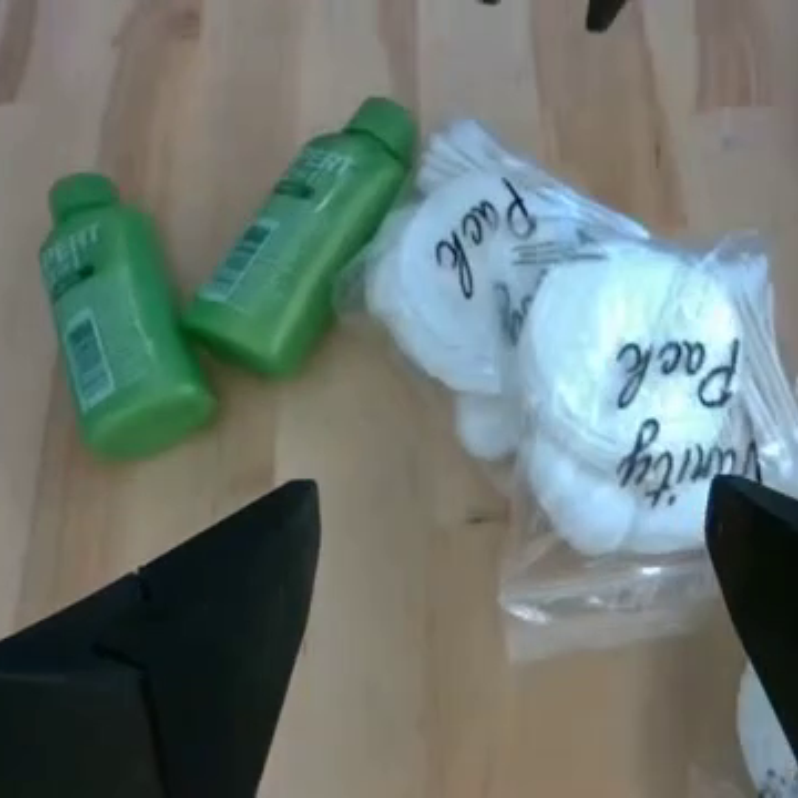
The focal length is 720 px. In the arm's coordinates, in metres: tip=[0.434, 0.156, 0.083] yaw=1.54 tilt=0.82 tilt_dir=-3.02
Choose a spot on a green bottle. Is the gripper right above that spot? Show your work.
Green bottle: pixel (260, 309)
Where the gripper would land: (555, 606)
Error right in the picture ≈ -0.078 m
Error up in the picture ≈ 0.079 m
Picture right, in the arm's axes = (cos(yaw), sin(yaw)) = (cos(1.54), sin(1.54)) = (0.031, 1.000)
Picture up, in the arm's axes = (-sin(yaw), cos(yaw)) = (-1.000, 0.031)
Move = error right × picture right + error up × picture up = -0.078 × (0.031, 1.000) + 0.079 × (-1.000, 0.031) = (-0.081, -0.076) m
New position = tip + move = (0.434, 0.156) + (-0.081, -0.076) = (0.353, 0.080) m
Distance to move = √((-0.081)² + (-0.076)²) = 0.111 m
Lined up (within 0.02 m)? 0.111 ≥ 0.02, so no
